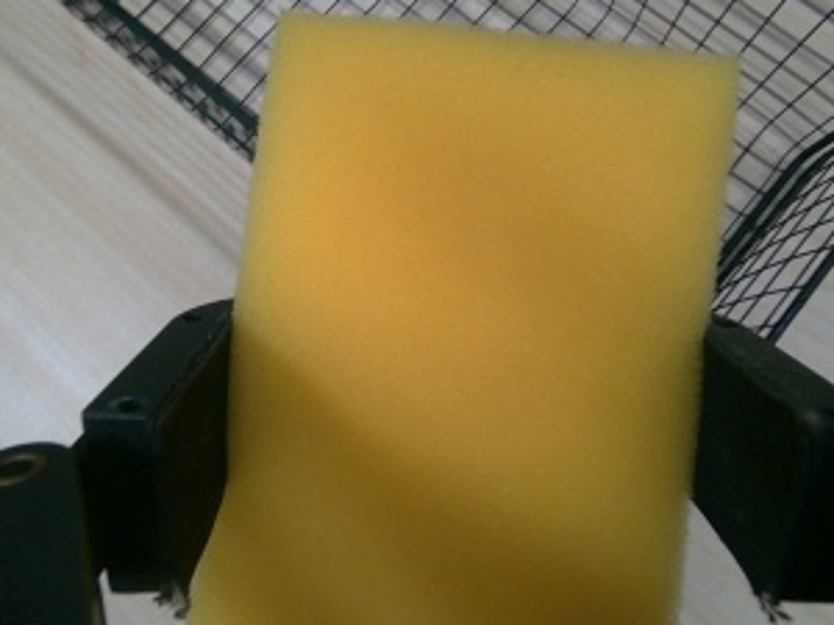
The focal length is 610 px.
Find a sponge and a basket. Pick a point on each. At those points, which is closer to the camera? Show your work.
Sponge: pixel (468, 320), depth ≈ 8.4 cm
Basket: pixel (827, 168), depth ≈ 22.3 cm
Comparison: 8.4 < 22.3
Closer to the camera: sponge
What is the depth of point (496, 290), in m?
0.083
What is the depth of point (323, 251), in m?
0.085
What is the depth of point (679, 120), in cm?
8.2
